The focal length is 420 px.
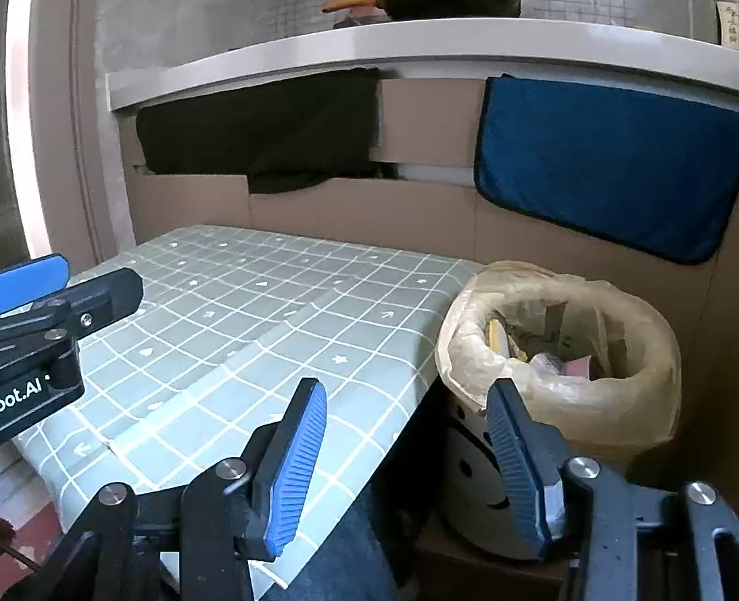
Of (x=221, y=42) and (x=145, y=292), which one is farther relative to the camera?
(x=221, y=42)

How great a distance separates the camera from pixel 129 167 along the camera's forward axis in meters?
0.940

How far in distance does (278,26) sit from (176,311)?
1.157 meters

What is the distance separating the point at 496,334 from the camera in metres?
0.406

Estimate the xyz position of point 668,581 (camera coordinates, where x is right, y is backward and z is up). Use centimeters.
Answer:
(5.6, -5.1, -5.6)

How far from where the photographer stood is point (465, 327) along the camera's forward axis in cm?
38.9

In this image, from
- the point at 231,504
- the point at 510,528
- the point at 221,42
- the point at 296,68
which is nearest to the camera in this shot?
the point at 231,504

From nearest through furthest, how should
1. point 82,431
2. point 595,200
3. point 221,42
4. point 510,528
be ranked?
point 82,431 → point 510,528 → point 595,200 → point 221,42

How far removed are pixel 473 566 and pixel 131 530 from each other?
0.505 meters

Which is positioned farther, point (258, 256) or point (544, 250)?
point (258, 256)

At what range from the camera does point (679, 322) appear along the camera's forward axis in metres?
0.479

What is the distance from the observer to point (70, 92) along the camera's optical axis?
0.751m

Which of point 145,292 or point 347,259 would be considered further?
point 347,259

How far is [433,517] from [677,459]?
1.473 ft

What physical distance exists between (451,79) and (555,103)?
147 millimetres

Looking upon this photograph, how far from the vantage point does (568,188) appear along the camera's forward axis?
487mm

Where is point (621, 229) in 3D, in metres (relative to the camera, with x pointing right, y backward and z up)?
(0.333, -0.474, 0.091)

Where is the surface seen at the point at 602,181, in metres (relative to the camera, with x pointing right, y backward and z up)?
(0.299, -0.461, 0.152)

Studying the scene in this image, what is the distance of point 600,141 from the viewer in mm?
441

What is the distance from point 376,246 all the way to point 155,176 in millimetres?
618

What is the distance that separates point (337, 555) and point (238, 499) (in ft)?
0.697

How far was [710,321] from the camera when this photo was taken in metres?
0.451

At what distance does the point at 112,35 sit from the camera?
777mm
